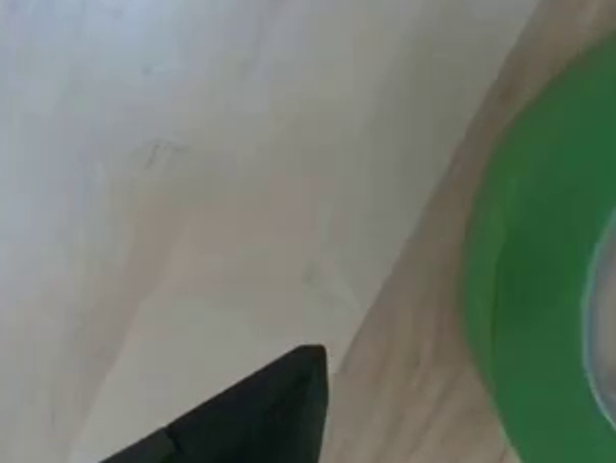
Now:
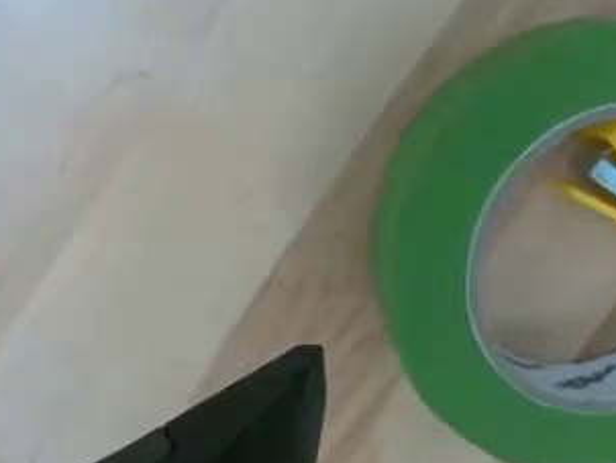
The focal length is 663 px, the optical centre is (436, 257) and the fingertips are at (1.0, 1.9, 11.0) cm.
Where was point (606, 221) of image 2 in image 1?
out of view
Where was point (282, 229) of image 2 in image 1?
[353, 306]
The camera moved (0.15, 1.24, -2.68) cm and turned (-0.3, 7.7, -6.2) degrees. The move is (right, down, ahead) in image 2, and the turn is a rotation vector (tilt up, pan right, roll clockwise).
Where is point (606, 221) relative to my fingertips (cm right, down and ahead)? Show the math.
In image 1: out of view, so can't triangulate
Depth ≈ 18.5 cm
Right of the camera = (x − centre x) × depth / focal length = (606 − 436) × 18.5 / 663 = 4.7 cm
Down from the camera = (y − centre y) × depth / focal length = (221 − 257) × 18.5 / 663 = -1.0 cm
From the fingertips = (right, down, depth) − fingertips = (4.7, -1.0, 18.5) − (1.0, 1.9, 11.0) = (3.7, -2.9, 7.5) cm
Between the fingers? no
